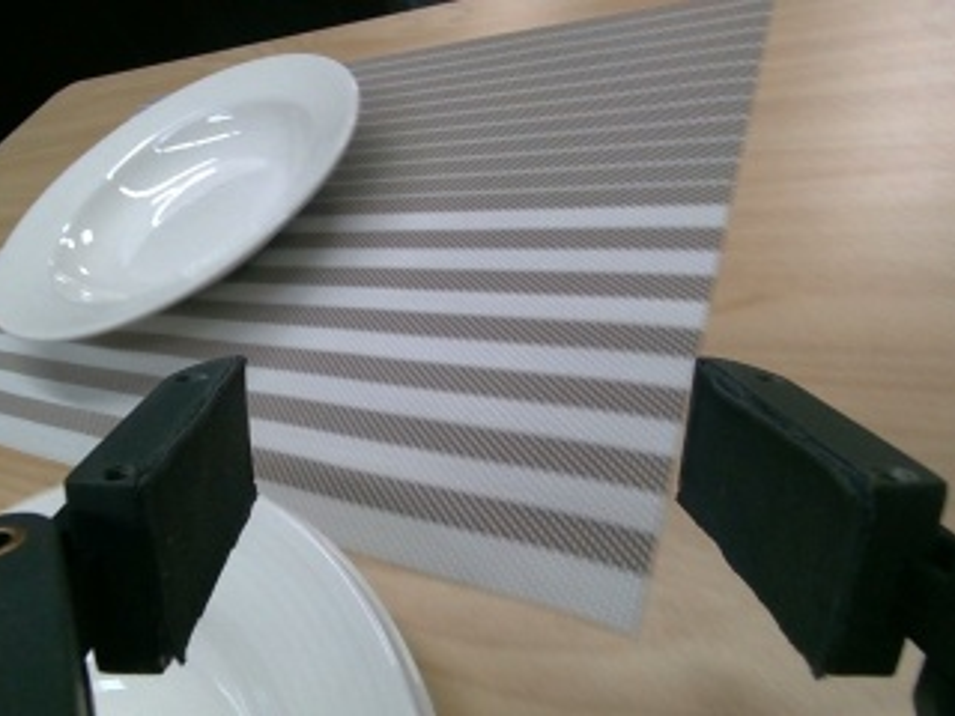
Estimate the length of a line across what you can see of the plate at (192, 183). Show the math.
Actual size ≈ 20.4 cm
Opposite edges: (4, 327), (347, 69)
Size in the image = √((347 - 4)² + (327 - 69)²) = 429 px
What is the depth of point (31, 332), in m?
0.279
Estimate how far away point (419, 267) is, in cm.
26.6
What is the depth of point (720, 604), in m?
0.152
